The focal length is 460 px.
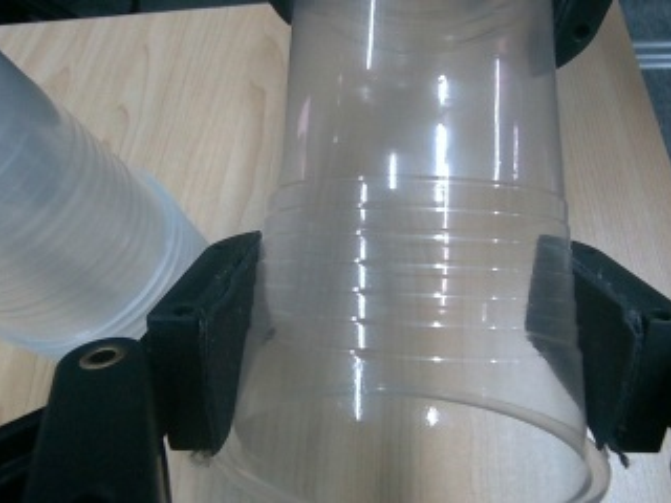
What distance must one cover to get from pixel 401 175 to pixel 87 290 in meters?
0.106

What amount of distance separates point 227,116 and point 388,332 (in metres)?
0.273

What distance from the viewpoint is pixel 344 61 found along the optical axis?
0.265ft

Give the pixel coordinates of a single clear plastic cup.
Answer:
[416,208]

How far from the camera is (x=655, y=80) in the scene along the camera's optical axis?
1.015 m

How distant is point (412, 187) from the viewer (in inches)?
2.95

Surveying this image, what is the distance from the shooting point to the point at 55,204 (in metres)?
0.119

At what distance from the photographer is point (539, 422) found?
71mm

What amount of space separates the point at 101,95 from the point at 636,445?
1.255ft

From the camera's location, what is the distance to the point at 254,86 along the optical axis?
0.321 metres

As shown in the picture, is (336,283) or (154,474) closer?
(154,474)

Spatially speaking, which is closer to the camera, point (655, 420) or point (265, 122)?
point (655, 420)

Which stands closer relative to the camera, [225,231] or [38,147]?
[38,147]

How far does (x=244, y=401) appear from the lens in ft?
0.276

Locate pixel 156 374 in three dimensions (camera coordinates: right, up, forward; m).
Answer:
(-0.028, -0.019, 0.073)

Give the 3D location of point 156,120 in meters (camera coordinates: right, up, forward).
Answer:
(-0.124, 0.091, 0.322)

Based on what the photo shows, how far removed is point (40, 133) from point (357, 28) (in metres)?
0.085

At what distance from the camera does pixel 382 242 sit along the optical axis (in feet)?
0.246
